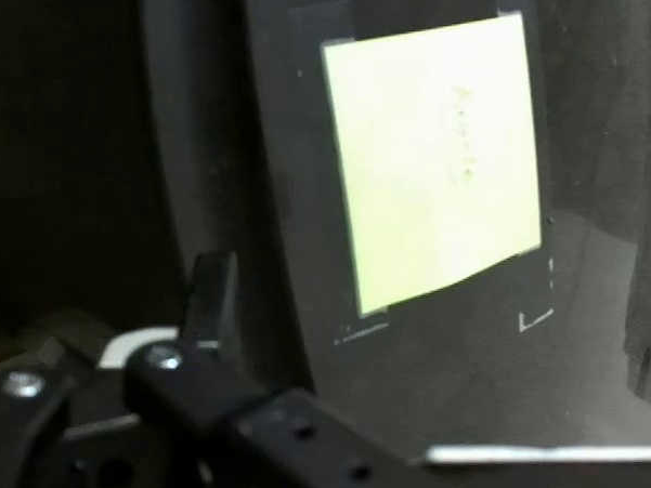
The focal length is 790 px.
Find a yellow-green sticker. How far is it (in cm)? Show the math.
Position in the image: (427, 86)
Edge pixels: (421, 31), (457, 282)
Span in pixels = √((457 - 421)² + (282 - 31)²) = 254 px
Physical span ≈ 7.5 cm
Depth = focal length × physical span / span in pixels = 790 × 7.5 / 254 = 23.3 cm
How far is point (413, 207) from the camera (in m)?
0.227
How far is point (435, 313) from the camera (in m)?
0.238
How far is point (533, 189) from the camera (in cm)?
25.9
